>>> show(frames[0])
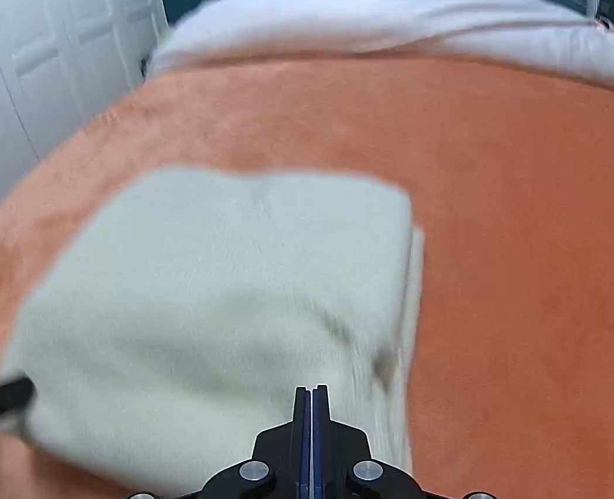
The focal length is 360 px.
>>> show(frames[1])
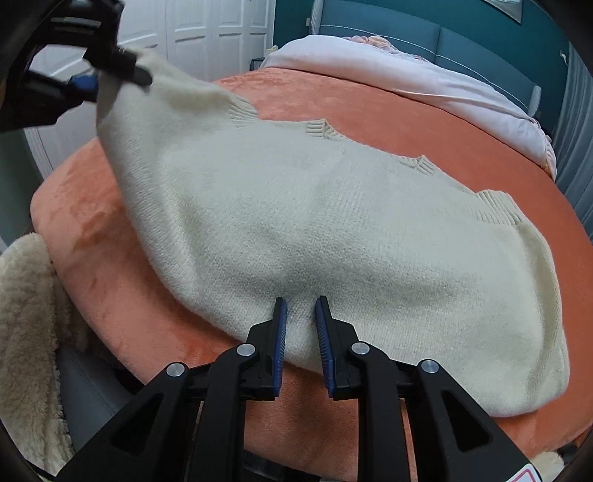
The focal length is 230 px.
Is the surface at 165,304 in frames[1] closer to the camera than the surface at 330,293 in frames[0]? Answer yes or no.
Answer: yes
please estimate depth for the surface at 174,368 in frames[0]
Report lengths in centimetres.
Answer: 15.0 centimetres
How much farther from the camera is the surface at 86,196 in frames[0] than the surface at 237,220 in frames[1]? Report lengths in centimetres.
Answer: 31.4 centimetres
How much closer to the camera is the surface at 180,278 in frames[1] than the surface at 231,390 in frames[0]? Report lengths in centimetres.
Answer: 2.6 centimetres
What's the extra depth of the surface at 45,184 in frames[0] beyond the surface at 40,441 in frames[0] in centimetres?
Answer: 38.2 centimetres
